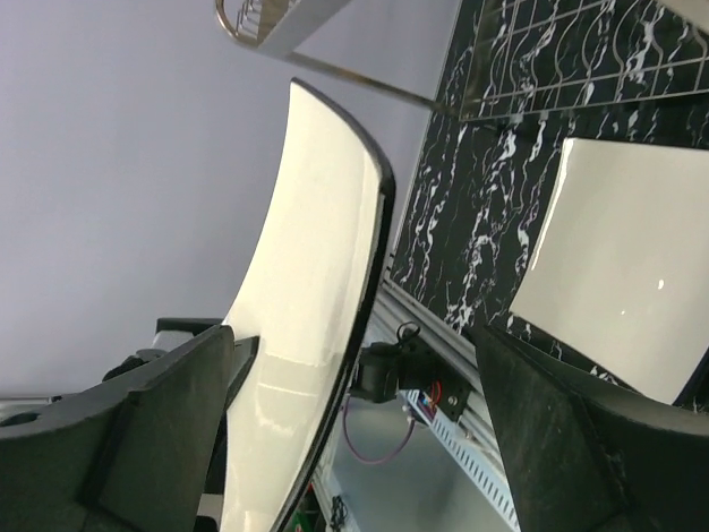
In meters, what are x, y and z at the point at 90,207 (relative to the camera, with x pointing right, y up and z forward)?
(-0.454, 0.100, 0.762)

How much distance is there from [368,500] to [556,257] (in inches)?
26.11

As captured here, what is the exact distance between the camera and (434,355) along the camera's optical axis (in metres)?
0.72

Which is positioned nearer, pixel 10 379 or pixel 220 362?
pixel 220 362

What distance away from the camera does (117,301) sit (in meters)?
0.83

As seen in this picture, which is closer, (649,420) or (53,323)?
(649,420)

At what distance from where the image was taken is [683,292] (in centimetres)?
35.4

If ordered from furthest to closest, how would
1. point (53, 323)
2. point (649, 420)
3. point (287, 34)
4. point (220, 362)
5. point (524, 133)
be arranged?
point (53, 323)
point (524, 133)
point (287, 34)
point (220, 362)
point (649, 420)

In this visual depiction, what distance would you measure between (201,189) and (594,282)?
0.66 metres

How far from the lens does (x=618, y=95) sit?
0.49m

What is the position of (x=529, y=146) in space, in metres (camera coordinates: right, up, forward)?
(0.239, 0.163, 0.601)

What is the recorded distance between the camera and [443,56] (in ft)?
2.70

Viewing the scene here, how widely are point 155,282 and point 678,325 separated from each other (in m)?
0.81

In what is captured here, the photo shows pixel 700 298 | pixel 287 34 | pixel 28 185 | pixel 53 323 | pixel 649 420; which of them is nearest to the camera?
pixel 649 420

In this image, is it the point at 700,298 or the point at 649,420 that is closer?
the point at 649,420

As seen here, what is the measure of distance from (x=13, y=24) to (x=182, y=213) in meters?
0.35

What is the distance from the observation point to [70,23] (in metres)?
0.67

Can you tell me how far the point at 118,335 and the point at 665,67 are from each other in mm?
934

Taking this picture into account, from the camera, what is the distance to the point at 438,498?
2.262ft

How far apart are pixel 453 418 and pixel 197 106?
2.186ft

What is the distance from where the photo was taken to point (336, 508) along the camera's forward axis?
100.1cm

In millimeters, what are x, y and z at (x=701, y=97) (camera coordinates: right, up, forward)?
(326, 158, 410)

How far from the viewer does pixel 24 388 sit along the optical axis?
825 mm
